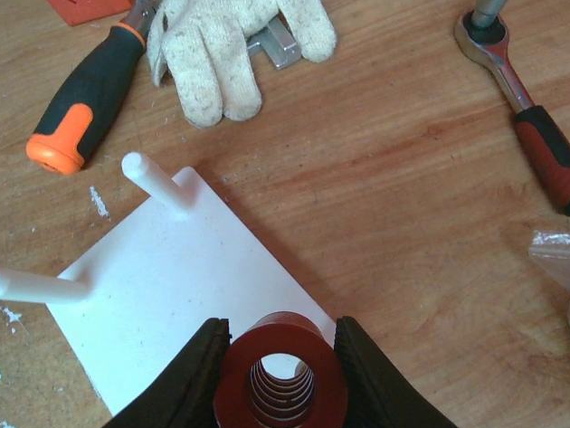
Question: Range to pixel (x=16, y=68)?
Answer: 0.288 meters

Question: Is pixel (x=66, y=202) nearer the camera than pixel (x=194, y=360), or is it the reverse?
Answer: Pixel (x=194, y=360)

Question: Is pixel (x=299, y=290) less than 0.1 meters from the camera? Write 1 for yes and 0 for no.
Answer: 0

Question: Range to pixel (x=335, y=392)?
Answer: 0.078 meters

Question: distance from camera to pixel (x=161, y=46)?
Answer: 0.230 meters

